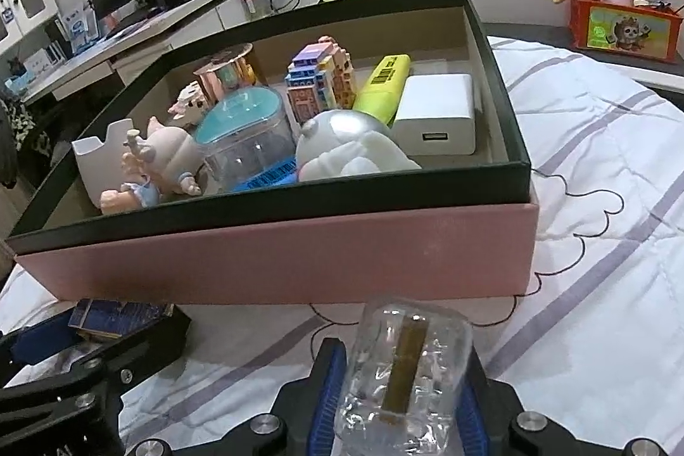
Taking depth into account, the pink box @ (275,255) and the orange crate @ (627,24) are 45.6 in apart.
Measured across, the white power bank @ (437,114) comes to 1.5 in.
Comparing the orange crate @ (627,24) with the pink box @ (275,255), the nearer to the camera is the pink box.
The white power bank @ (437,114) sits 7.0 in from the camera.
